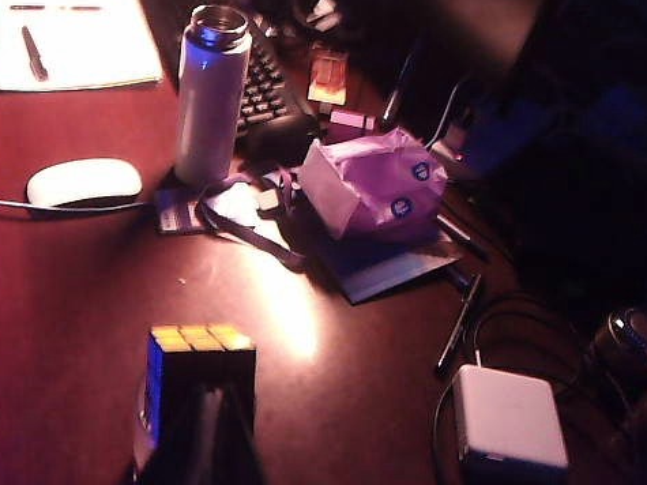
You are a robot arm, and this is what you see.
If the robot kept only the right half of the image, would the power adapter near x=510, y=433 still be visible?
yes

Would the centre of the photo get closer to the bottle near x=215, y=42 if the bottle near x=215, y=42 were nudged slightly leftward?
no

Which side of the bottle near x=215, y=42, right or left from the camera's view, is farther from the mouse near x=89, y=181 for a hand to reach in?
right

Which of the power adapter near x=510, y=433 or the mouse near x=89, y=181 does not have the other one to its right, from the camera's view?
the power adapter

